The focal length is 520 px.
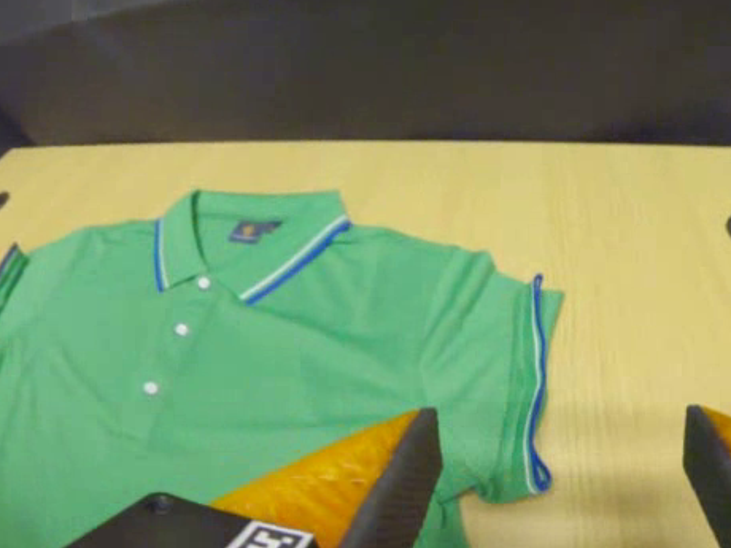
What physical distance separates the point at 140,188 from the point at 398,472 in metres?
0.491

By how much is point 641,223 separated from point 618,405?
18.6cm

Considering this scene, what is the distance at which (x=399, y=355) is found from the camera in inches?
12.14

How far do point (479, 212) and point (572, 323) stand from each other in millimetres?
143

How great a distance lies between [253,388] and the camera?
302 mm

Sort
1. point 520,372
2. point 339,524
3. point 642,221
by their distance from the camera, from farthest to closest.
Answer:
point 642,221, point 520,372, point 339,524

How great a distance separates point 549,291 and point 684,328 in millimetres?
94

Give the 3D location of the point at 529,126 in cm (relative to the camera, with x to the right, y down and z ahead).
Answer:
(15.5, -16.3, 45.7)

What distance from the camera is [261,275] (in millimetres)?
380

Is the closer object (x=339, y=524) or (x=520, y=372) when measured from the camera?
(x=339, y=524)

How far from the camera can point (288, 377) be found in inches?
12.05

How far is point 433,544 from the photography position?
0.697 feet

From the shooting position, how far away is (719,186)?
0.363 meters

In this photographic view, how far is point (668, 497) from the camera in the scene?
198 mm

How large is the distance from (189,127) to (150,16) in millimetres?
156

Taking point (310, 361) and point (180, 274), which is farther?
point (180, 274)

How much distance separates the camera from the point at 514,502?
22.1 centimetres

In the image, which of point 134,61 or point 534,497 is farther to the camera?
point 134,61

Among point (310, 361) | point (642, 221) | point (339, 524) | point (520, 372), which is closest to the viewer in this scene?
point (339, 524)

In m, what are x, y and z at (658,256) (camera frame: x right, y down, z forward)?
(0.208, -0.010, 0.322)

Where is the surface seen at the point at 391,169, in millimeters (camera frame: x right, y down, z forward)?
(22, -110, 469)

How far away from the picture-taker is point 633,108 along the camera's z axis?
1.340 feet

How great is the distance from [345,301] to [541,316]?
130mm
